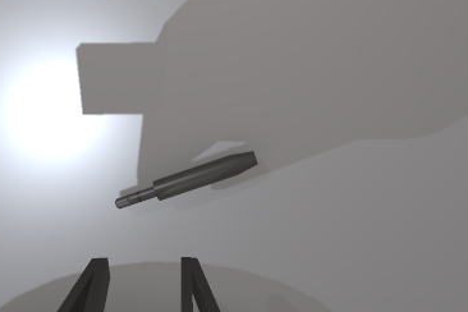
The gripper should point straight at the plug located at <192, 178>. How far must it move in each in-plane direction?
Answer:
Approximately 0.5 inches to the right and 0.5 inches up.
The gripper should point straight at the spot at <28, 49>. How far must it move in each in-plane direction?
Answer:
Approximately 1.3 inches to the left and 2.0 inches up.
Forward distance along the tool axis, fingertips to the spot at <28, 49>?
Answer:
1.3 inches or so.
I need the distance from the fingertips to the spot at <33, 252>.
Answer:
Around 2.1 inches to the spot at <33, 252>.
